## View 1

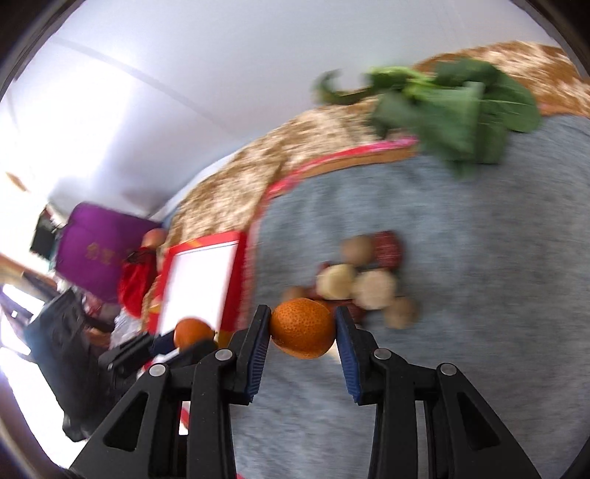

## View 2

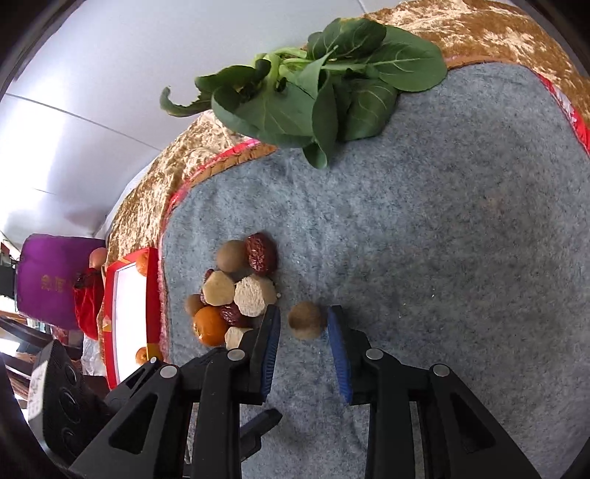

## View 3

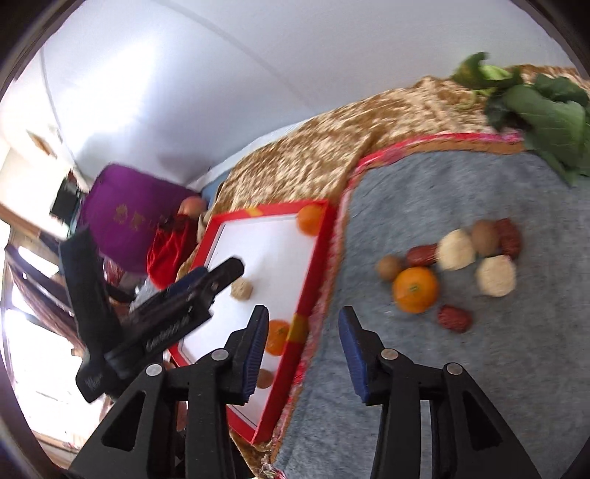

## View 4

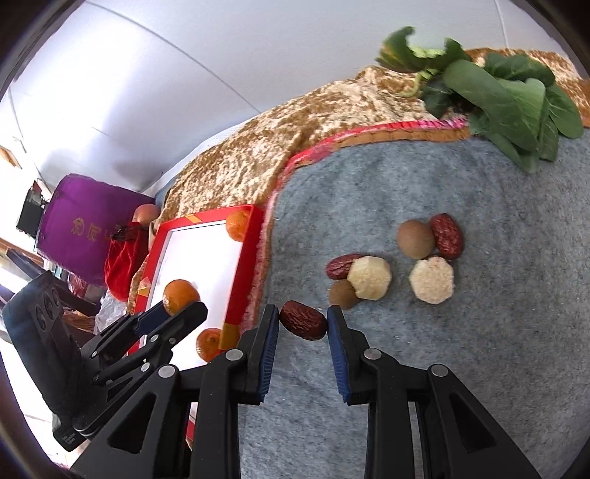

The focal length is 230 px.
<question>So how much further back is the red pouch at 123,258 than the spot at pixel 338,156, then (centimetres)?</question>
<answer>17.5 cm</answer>
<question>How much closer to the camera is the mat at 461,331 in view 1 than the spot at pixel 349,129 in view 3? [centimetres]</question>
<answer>14.9 cm</answer>
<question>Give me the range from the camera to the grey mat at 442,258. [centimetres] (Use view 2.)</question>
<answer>9.8 cm</answer>
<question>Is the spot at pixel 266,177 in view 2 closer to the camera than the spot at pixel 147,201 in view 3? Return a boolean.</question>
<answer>true</answer>
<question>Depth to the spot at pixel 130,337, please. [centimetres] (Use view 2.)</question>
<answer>28.3 cm</answer>
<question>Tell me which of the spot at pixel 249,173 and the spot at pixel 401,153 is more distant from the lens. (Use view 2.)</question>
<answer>the spot at pixel 249,173</answer>
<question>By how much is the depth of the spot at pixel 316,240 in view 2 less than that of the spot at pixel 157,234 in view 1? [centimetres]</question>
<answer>39.3 cm</answer>
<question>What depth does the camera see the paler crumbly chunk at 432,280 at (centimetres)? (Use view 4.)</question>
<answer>11.6 cm</answer>
